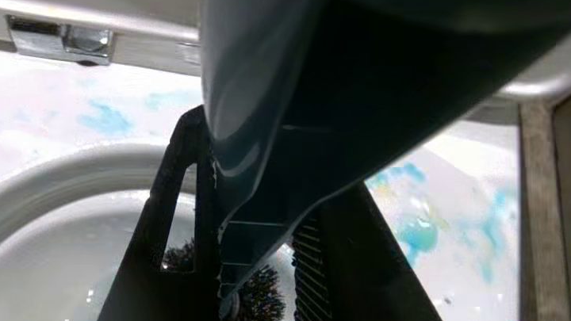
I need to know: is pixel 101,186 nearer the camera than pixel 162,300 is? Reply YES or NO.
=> NO
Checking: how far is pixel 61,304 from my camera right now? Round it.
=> about 0.36 meters
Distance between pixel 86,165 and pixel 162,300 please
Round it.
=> about 0.23 meters
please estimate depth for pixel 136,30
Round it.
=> about 0.27 meters
